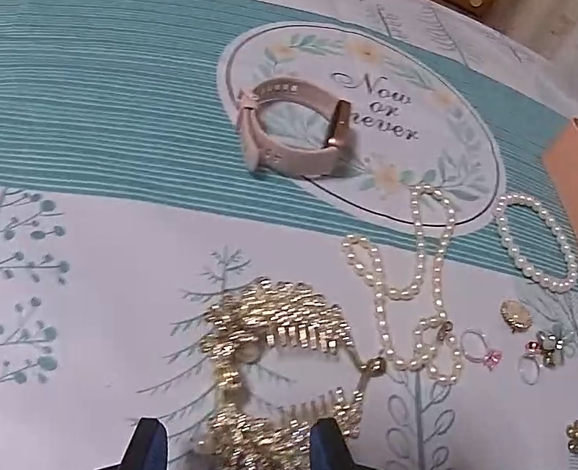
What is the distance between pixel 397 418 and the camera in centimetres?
16.9

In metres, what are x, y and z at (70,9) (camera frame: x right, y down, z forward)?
(-0.151, -0.172, 0.272)

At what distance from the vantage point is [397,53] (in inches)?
13.67

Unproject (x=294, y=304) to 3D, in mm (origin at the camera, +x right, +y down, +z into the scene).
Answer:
(2, 28, 184)

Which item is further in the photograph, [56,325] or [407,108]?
[407,108]

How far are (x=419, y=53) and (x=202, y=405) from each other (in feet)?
1.12

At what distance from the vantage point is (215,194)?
205 mm

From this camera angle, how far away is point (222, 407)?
5.96 inches

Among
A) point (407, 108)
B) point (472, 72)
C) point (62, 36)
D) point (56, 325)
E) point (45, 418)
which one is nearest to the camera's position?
point (45, 418)

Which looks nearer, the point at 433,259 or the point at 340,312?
the point at 340,312

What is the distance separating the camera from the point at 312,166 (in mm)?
219

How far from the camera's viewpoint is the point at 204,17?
29.9 centimetres

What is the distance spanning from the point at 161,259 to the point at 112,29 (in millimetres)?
184

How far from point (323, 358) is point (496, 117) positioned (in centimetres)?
27.6

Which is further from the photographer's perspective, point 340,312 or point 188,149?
point 188,149

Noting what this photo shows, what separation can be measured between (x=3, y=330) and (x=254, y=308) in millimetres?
100

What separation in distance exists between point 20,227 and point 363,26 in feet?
1.03

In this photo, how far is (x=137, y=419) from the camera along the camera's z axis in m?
0.14

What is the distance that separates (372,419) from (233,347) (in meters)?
0.06

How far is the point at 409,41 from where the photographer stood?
0.37m

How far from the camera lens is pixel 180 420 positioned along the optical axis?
0.473 feet

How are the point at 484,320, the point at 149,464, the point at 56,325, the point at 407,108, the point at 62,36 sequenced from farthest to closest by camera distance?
the point at 407,108
the point at 62,36
the point at 484,320
the point at 56,325
the point at 149,464

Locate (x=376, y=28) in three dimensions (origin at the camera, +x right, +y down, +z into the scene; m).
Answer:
(0.080, -0.184, 0.366)
